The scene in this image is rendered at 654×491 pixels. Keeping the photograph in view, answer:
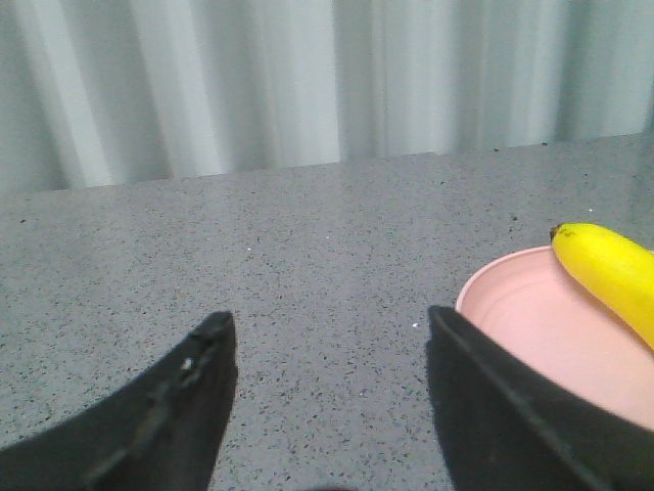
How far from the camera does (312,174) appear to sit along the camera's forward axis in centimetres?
62.7

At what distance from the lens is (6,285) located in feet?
1.448

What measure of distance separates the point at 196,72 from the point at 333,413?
0.461 metres

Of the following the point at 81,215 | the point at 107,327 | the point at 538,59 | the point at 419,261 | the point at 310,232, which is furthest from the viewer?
the point at 538,59

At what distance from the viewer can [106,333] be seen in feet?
1.208

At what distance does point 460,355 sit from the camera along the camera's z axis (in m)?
0.092

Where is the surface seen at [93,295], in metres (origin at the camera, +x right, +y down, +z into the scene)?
(-0.192, 0.057, 0.417)

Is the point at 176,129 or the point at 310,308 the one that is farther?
the point at 176,129

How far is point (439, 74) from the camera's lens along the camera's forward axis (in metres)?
0.633

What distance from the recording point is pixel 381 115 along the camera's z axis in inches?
25.75

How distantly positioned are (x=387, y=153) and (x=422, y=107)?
0.074 meters

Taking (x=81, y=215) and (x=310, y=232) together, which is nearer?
(x=310, y=232)

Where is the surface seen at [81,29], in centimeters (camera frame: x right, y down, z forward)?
(-27.4, -21.8, 56.5)

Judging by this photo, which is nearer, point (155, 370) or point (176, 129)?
point (155, 370)

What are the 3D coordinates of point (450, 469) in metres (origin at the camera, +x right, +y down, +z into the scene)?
(0.024, 0.048, 0.101)

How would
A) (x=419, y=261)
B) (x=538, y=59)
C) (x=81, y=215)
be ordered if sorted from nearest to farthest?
(x=419, y=261) → (x=81, y=215) → (x=538, y=59)

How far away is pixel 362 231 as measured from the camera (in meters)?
0.481

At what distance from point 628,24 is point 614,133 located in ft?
0.451

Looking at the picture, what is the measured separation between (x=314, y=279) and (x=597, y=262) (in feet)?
0.669

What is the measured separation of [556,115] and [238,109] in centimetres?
40.9

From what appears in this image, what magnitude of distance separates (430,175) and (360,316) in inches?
10.96

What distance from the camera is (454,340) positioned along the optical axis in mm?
95

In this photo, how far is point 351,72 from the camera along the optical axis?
2.051 ft
